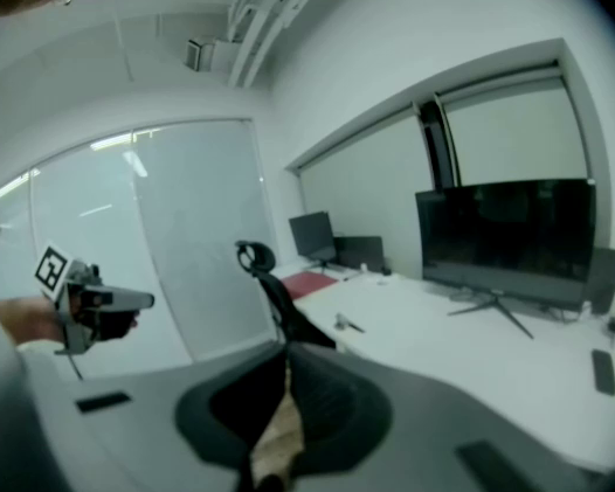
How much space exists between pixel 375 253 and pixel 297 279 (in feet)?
1.919

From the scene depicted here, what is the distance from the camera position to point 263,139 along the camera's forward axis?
1.708m

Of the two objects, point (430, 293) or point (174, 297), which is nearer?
point (430, 293)

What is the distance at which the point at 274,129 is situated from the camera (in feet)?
5.770

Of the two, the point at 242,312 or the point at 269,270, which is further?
the point at 242,312

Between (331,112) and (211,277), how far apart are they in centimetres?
169.7

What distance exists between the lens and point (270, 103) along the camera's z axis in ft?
5.645

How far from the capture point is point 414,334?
0.513 metres

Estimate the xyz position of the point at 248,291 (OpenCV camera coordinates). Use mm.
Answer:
(-590, 457, 1663)

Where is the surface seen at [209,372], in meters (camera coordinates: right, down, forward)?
(-0.036, 0.047, 0.050)

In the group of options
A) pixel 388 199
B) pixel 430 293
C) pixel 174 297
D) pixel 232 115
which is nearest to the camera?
pixel 430 293

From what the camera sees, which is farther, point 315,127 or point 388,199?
point 315,127

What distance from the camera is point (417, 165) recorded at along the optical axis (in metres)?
0.915

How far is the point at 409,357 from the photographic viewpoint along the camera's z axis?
1.407 feet

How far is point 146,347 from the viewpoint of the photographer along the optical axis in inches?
43.90

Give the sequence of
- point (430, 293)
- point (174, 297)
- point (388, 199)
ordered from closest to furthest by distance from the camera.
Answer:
point (430, 293) < point (388, 199) < point (174, 297)

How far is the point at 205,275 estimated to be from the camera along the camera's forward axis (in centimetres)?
143.9

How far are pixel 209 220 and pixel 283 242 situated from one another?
30.50 inches

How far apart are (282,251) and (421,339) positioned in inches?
60.29

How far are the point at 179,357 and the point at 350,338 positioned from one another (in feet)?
5.764

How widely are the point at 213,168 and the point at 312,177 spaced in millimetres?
965

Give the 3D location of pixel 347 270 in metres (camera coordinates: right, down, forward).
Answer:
(0.302, 0.180, 1.298)

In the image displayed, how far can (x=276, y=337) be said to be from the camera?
182.3 cm
